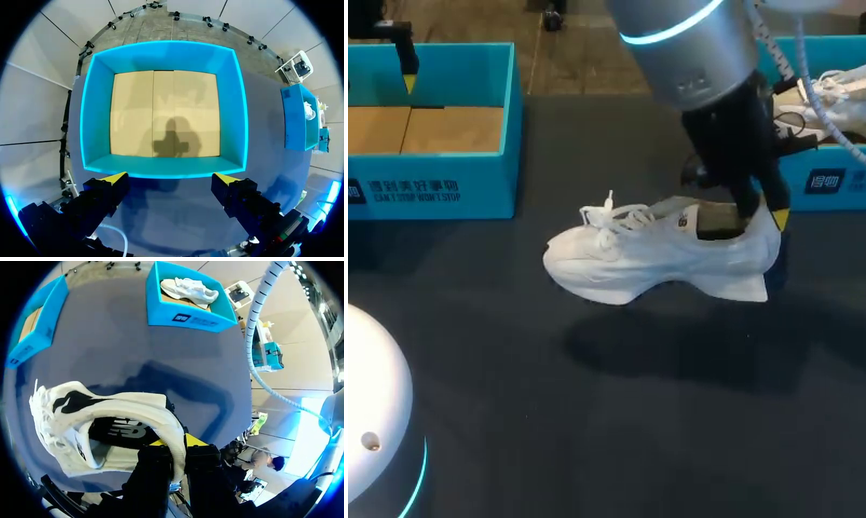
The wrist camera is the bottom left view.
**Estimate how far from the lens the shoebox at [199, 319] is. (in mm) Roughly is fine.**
about 364 millimetres

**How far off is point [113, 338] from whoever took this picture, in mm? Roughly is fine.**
about 304 millimetres

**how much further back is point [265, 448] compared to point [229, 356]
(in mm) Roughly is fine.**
about 667 millimetres

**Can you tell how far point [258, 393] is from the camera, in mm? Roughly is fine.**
about 1768 millimetres

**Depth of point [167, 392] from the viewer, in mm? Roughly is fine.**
about 408 millimetres

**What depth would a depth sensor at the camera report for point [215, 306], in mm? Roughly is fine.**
about 464 millimetres

